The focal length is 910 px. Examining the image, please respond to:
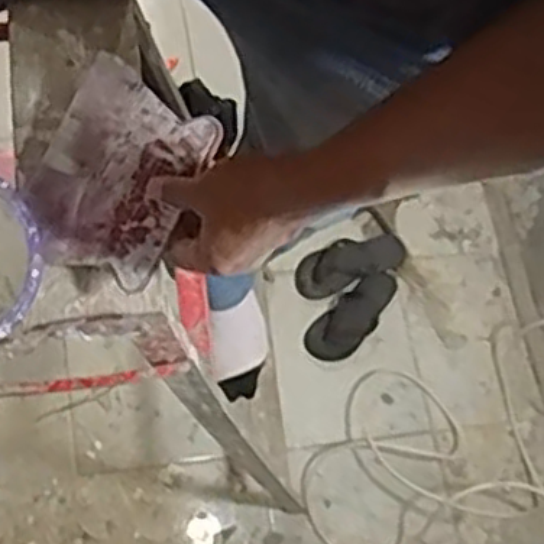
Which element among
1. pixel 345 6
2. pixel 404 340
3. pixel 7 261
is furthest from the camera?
pixel 404 340

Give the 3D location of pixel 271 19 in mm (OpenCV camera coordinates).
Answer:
(0, -150, 533)

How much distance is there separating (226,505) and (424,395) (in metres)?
0.517

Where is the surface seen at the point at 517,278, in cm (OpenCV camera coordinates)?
(56.8, 0.7, 228.0)

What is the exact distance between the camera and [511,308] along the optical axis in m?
2.294

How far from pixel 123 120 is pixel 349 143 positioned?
8.44 inches

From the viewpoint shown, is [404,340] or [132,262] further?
[404,340]

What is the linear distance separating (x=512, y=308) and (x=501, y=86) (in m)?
1.922

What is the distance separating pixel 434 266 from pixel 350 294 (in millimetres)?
226

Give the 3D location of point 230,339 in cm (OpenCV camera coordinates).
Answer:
(-5.8, 8.9, 125.0)

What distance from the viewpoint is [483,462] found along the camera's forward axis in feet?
7.159

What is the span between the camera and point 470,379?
222.1cm

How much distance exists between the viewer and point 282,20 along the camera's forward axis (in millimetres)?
531

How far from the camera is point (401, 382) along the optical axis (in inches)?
86.20

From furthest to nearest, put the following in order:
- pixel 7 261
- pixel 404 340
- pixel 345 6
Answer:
1. pixel 404 340
2. pixel 7 261
3. pixel 345 6

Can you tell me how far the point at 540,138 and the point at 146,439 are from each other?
1.719 m

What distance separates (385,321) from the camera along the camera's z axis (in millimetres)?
2206

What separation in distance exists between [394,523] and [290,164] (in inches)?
65.50

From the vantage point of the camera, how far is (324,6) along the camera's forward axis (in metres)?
0.499

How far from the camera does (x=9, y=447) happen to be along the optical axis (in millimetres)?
1949

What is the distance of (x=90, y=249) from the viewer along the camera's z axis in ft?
2.131
